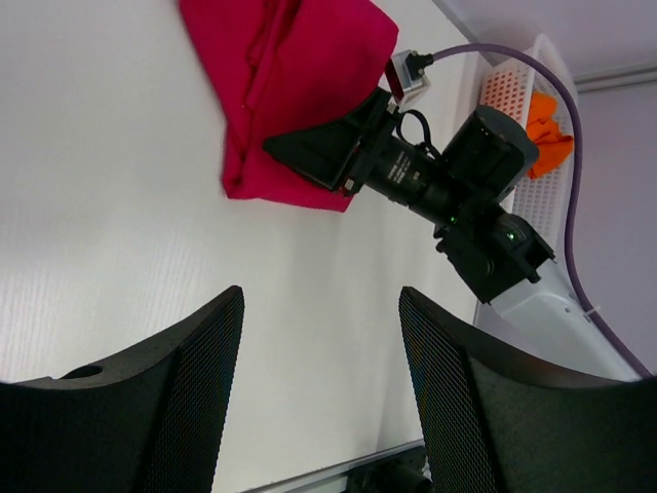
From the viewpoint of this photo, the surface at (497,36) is 69.9 centimetres away.
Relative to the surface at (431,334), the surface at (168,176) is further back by 25.3 centimetres.
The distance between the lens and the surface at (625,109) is 75.1 centimetres.
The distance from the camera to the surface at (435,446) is 10.8 centimetres.
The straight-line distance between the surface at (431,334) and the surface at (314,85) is 37.9 centimetres.
